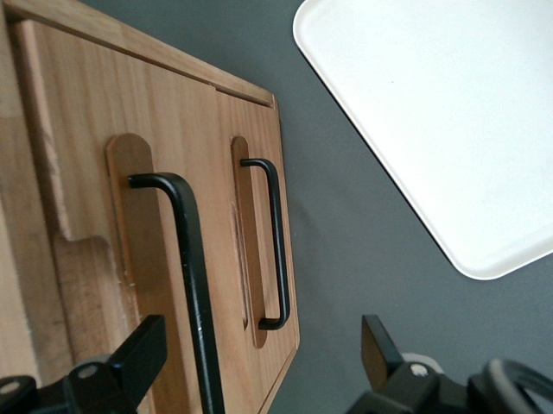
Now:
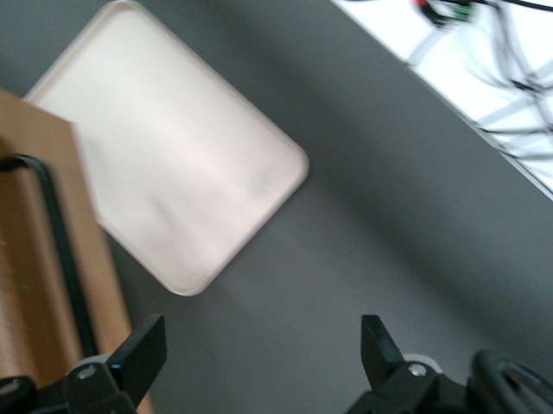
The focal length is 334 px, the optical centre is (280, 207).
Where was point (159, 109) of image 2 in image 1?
[511, 22]
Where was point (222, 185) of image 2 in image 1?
out of view
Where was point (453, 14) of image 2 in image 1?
out of view
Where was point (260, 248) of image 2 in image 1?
out of view
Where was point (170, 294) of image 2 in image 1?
[454, 271]
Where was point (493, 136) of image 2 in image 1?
out of view
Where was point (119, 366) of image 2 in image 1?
on the gripper
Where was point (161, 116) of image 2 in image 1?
[510, 35]
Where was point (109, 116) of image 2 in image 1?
[429, 26]
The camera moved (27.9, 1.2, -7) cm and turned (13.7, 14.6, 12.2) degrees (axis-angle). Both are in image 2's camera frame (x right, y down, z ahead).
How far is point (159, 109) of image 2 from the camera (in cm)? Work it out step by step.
In image 1: (511, 22)
Lens distortion: small
Without the rotation = (511, 22) rotated by (-13.7, -14.6, -12.2) degrees = (361, 102)
Disparity in x = 361 - 159 = 202 px
Pixels from centre = 361 - 280 = 81 px
Depth = (focal length * move right - pixels from centre * move ahead) / disparity = (334 * 27.9 - 81 * (-7)) / 202 = (9318.6 - (-567)) / 202 = 9885.6 / 202 = 48.9 cm
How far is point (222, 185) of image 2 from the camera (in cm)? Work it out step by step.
In image 1: out of view, so can't triangulate
Depth by eye: about 47.8 cm
